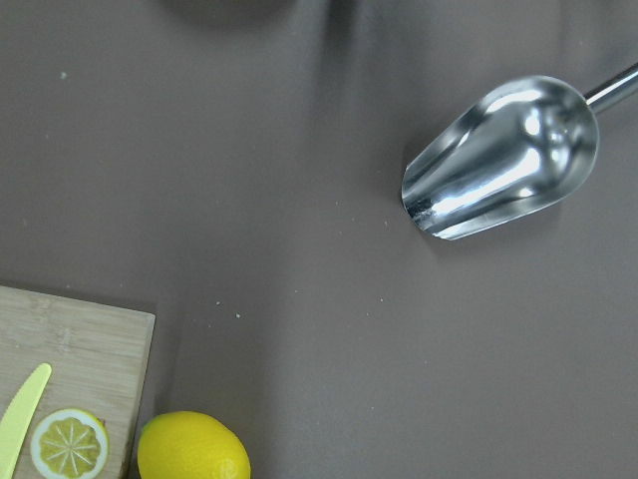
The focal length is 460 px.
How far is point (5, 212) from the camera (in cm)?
38.7
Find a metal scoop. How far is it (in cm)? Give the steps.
Location: (503, 161)
Edges: (500, 86), (549, 206)
Apparent size = √((549 - 500)² + (206 - 86)²) = 130 px
True size ≈ 10.1 cm
Depth = focal length × true size / apparent size = 460 × 10.1 / 130 = 35.7 cm
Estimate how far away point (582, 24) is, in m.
0.398
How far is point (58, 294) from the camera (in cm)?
38.4
